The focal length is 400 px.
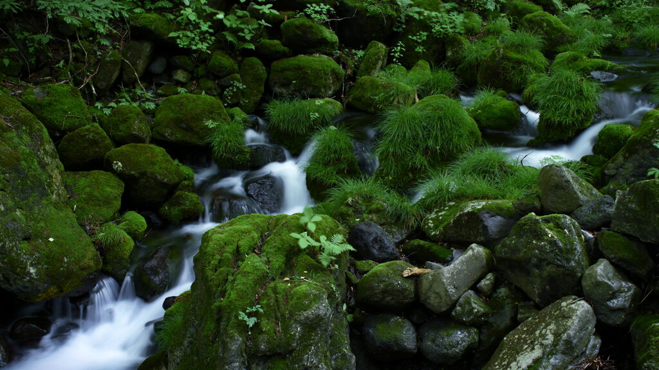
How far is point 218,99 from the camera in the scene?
7.72 metres

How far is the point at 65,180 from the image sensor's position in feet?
18.4

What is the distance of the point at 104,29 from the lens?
7719 mm

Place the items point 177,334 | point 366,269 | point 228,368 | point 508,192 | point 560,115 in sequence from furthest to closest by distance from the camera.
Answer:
1. point 560,115
2. point 508,192
3. point 366,269
4. point 177,334
5. point 228,368

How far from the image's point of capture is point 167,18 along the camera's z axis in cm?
822

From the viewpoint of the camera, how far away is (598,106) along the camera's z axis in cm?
672

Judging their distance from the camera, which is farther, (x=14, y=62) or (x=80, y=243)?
(x=14, y=62)

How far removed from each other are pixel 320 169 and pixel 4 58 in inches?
223

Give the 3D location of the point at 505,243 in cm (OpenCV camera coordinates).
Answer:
(164, 54, 371)

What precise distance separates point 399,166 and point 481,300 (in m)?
2.87

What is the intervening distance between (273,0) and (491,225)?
775 centimetres

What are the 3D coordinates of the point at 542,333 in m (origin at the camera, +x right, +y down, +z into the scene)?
(1.63, 1.14, 3.04)

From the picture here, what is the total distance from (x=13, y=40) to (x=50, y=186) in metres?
3.89

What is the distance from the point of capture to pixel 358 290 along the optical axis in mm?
3906

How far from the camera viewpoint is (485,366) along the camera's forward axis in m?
3.29

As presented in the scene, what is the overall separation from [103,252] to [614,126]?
724cm

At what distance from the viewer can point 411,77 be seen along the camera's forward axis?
324 inches

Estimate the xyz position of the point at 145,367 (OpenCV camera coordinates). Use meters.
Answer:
(-1.73, 1.72, 3.74)

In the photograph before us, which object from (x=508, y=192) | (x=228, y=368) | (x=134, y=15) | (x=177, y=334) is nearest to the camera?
(x=228, y=368)

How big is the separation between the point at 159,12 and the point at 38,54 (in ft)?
8.15

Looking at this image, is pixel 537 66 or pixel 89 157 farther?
pixel 537 66

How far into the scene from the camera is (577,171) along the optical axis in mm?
5410
